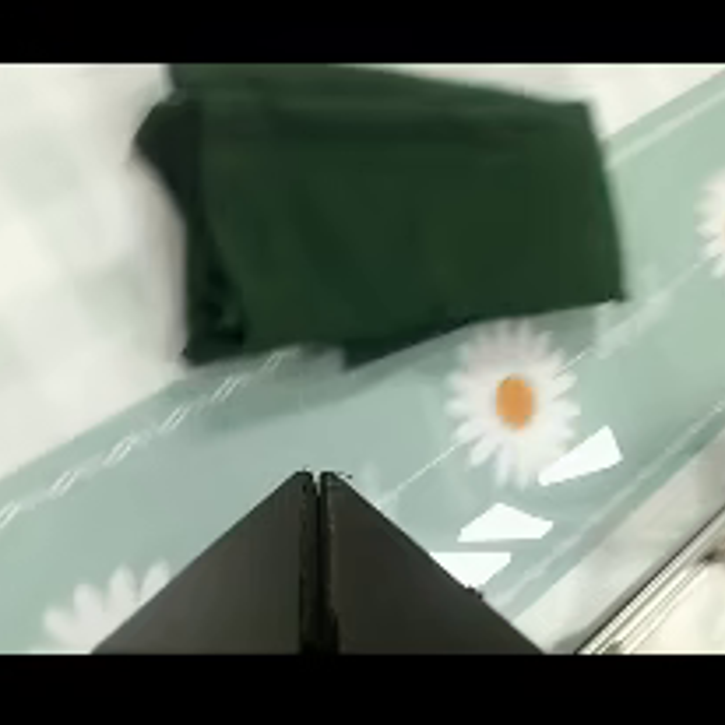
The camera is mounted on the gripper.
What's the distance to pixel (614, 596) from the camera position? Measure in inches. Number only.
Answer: 24.9
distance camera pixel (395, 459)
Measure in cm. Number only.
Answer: 53.5
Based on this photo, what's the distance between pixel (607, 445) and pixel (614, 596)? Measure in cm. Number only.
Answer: 11.2
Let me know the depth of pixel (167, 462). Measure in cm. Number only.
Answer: 45.5
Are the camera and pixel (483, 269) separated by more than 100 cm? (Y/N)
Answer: N
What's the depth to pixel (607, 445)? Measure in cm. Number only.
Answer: 63.8
